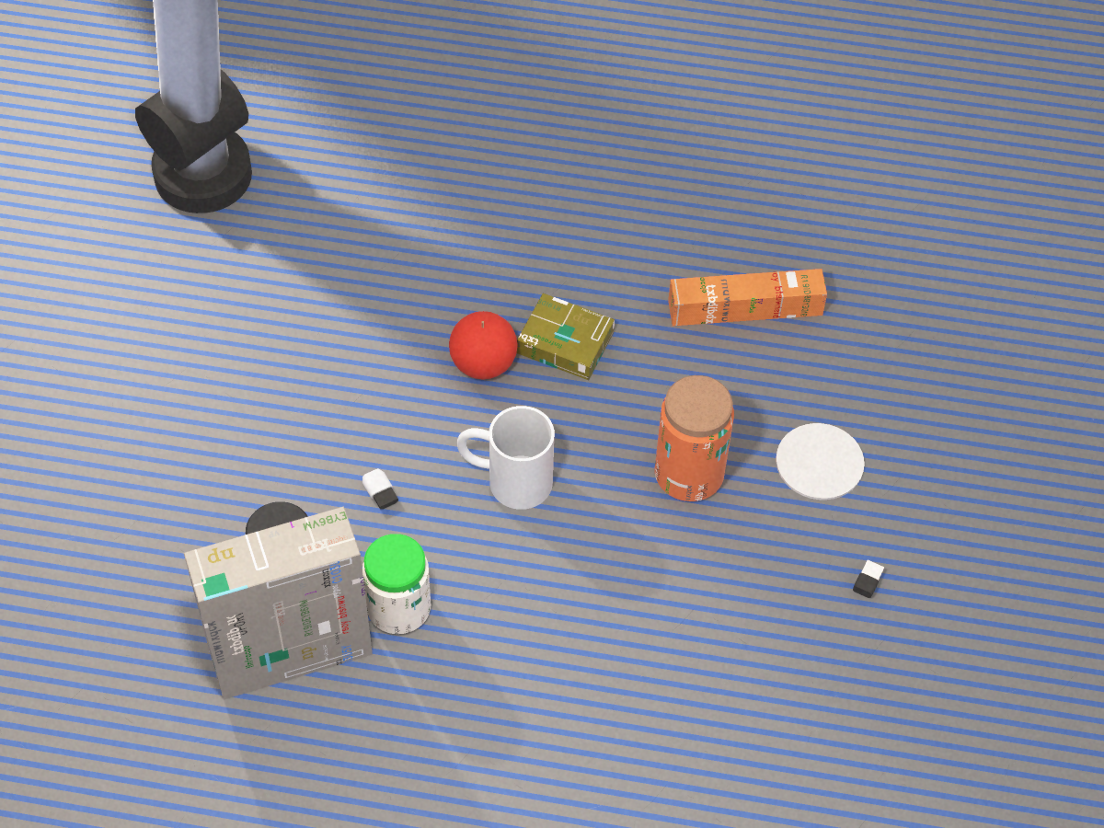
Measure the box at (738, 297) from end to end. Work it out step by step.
Actual span: about 18.0 cm
Edges: (669, 302), (826, 291)
Apparent span = sqrt((826 - 669)^2 + (302 - 291)^2) = 157 px
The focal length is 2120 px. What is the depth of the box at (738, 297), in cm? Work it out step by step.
Distance from the camera = focal length * actual span / apparent span = 2120 * 18.0 / 157 = 243.1 cm
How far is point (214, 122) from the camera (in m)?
2.420
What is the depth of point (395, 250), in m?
2.489
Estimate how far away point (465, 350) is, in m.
2.343
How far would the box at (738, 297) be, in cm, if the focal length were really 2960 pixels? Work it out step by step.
Distance from the camera = focal length * actual span / apparent span = 2960 * 18.0 / 157 = 339.4 cm
